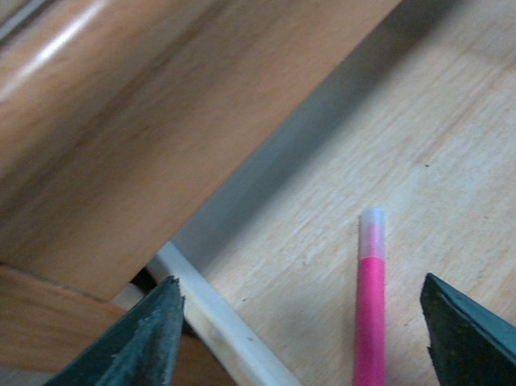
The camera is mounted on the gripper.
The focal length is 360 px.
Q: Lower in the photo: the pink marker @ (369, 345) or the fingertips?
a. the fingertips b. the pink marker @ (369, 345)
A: b.
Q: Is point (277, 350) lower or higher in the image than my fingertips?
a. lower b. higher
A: a.
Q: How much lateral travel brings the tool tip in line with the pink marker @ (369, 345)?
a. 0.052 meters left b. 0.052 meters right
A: b.
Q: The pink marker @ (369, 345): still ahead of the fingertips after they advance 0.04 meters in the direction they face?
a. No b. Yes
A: b.
